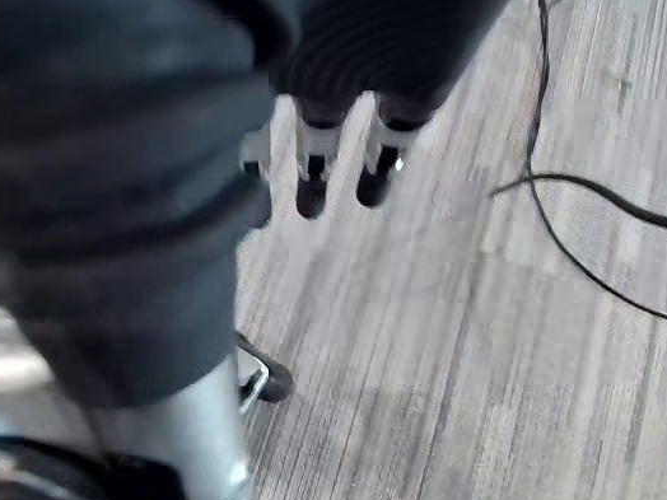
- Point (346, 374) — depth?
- 0.568 metres
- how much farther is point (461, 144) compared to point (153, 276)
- 0.618 metres
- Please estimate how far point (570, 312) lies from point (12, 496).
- 0.679 metres
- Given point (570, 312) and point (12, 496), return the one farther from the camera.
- point (570, 312)
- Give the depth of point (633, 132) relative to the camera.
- 0.681 metres
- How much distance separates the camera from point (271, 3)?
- 0.041 metres
